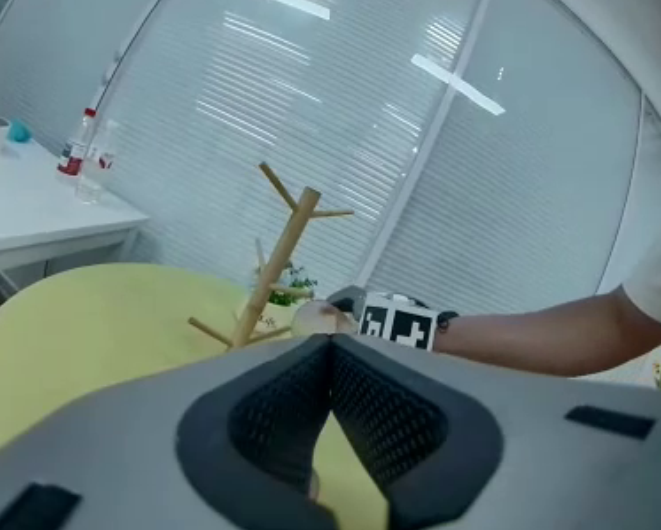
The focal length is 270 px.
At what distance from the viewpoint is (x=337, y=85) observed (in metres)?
0.70

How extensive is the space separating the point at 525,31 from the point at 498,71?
0.934 ft

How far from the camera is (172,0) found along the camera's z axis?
0.56 meters

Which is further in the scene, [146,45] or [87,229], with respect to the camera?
[146,45]

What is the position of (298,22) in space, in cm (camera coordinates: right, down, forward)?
(-10.3, -77.3, 63.3)

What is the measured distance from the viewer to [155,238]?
31.10 inches

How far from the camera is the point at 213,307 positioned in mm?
611

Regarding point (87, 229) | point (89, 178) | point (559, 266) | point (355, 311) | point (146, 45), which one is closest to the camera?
point (355, 311)

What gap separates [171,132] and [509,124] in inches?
46.06

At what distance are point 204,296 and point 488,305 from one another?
933mm

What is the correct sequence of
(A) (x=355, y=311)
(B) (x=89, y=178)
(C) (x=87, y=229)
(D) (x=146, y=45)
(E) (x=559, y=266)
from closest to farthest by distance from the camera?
(A) (x=355, y=311) → (C) (x=87, y=229) → (B) (x=89, y=178) → (D) (x=146, y=45) → (E) (x=559, y=266)

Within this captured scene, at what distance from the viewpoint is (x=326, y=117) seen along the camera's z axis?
0.73 m

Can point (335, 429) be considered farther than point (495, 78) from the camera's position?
No

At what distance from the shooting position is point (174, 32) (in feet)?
1.98

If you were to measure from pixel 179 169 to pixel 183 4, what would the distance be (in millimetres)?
609

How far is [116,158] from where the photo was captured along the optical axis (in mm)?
704

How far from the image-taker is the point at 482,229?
851 mm

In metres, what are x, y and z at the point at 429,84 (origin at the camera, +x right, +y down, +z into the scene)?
(0.337, -0.581, 0.719)

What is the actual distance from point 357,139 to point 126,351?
30.31 inches

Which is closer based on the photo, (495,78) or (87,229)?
(87,229)

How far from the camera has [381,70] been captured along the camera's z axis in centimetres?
69.8

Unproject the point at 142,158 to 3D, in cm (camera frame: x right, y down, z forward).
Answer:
(-62.0, -32.2, 71.5)

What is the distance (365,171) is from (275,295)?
46.4cm
